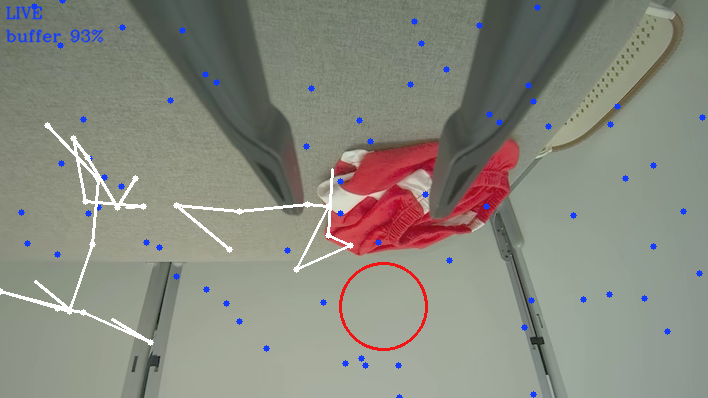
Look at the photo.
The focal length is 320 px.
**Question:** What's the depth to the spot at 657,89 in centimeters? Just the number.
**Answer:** 49.2

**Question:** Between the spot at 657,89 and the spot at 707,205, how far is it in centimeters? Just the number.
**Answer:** 20.9

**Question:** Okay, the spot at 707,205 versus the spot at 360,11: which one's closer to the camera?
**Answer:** spot at 360,11

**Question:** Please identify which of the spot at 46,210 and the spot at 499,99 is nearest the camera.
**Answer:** spot at 499,99

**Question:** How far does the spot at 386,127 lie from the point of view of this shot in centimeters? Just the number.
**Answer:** 29.4

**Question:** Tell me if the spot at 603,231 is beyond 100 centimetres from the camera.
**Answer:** No

